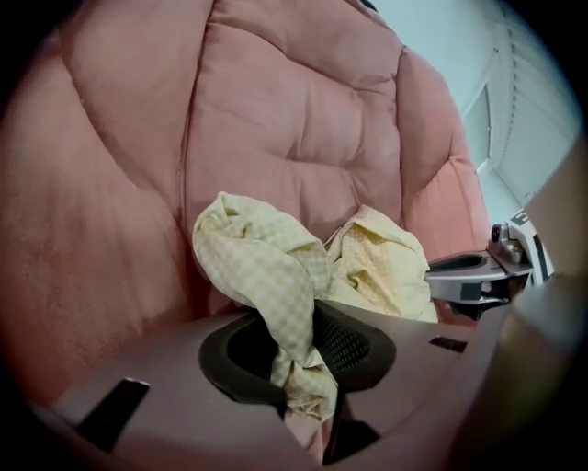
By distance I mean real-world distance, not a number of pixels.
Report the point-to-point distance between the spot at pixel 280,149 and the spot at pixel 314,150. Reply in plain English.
approx 4.6cm

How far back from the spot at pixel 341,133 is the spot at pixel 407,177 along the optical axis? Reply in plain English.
Around 6.3cm deeper.

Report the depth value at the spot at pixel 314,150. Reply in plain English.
It's 15.1cm away.

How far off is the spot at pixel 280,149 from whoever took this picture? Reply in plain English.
That's 13.0cm.

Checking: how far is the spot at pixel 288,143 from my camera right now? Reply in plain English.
It's roughly 13.0cm from the lens.

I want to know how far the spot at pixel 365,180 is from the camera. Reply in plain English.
19.7cm.

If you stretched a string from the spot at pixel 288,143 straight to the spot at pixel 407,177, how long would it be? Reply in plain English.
Roughly 25.0cm.

